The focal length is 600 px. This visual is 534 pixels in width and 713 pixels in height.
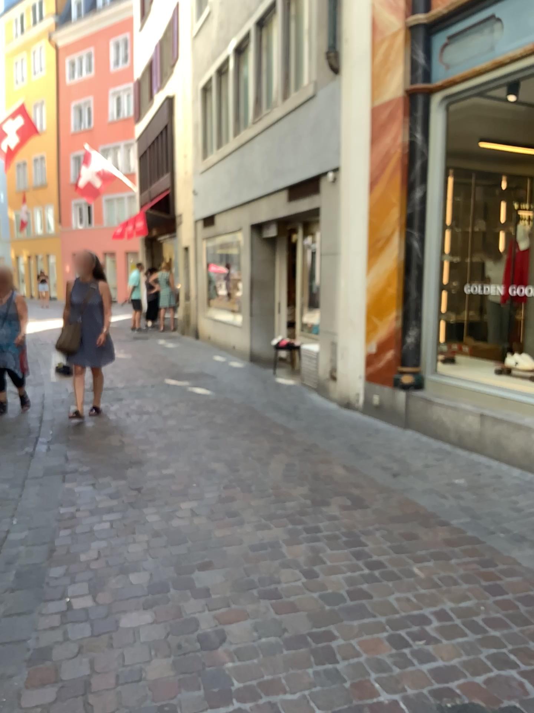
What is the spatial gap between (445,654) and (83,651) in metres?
1.34

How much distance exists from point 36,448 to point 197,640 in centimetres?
307

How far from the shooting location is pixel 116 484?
397 cm

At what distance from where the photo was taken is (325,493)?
152 inches

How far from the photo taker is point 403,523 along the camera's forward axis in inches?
134

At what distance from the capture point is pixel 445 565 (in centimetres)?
290

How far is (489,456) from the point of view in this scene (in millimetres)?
4656

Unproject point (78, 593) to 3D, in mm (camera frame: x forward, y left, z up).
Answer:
(2635, 839, -1052)

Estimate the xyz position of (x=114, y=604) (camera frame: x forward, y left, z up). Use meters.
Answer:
(2.53, 0.65, -1.06)

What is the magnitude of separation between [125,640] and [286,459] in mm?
2403

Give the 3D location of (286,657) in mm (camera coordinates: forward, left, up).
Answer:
(2166, -67, -1097)

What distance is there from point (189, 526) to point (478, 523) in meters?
1.64

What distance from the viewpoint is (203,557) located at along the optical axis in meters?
2.94

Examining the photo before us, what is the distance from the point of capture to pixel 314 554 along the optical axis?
297 cm

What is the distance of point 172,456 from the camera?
4594mm

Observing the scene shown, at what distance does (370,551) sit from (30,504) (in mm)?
2095

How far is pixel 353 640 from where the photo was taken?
2268 mm
